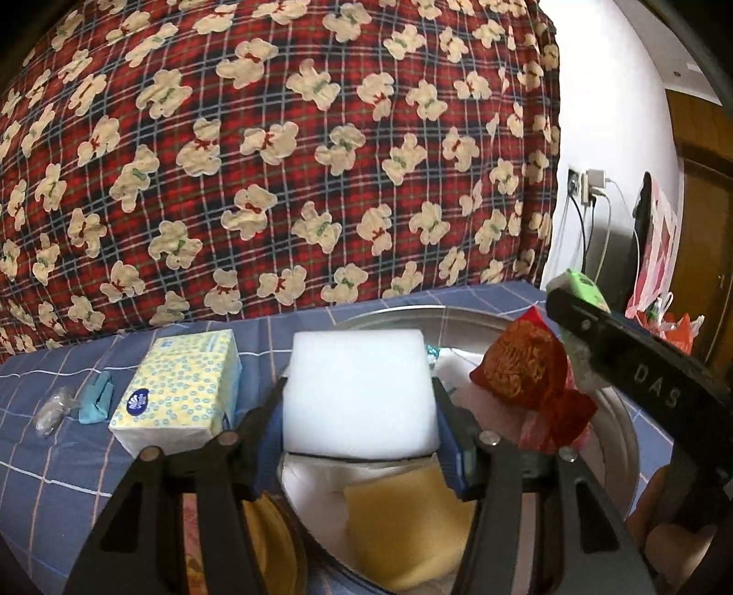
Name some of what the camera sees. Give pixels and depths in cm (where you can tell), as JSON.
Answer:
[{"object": "yellow sponge", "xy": [403, 526], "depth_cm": 10.6}, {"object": "white foam block", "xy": [359, 389], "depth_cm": 10.3}, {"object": "blue checked cloth", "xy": [46, 457]}, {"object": "small teal packet", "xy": [96, 396]}, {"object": "yellow dotted tissue pack", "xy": [179, 385], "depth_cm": 18.0}]

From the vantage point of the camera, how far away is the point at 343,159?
346 mm

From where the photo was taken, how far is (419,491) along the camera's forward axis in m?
0.124

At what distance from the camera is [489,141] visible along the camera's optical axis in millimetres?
386

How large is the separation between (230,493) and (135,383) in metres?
0.198

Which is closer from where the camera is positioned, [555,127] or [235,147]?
[235,147]

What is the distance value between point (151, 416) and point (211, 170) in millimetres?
286

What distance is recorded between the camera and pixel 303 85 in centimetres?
27.0

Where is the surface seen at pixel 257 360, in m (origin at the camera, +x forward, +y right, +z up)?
(0.305, -0.116, -0.055)

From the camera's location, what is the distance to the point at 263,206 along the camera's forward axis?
1.094 feet

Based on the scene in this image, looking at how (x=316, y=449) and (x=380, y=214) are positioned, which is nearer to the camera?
(x=316, y=449)

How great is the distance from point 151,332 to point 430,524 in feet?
1.373

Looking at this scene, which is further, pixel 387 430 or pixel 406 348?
pixel 406 348

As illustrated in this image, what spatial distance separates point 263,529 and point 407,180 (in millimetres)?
446

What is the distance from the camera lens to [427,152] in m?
0.382

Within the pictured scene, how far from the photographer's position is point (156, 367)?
0.642 ft

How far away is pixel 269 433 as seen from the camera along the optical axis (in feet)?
0.275

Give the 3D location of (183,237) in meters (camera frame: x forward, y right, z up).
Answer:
(0.306, -0.228, 0.099)
